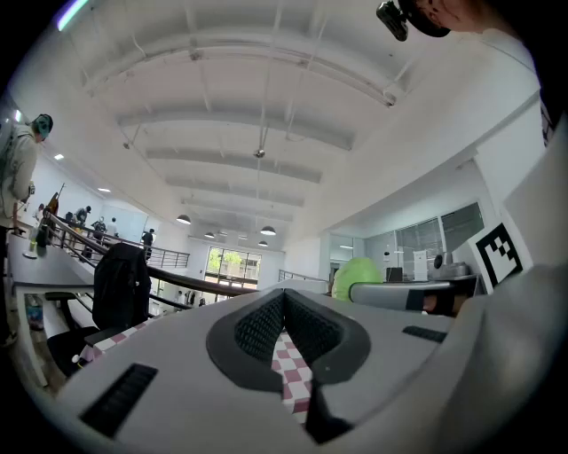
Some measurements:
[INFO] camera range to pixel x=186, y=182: 14ft.
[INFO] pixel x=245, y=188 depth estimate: 16ft.
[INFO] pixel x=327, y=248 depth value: 12ft.
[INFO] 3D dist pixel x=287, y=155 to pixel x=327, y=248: 9ft.
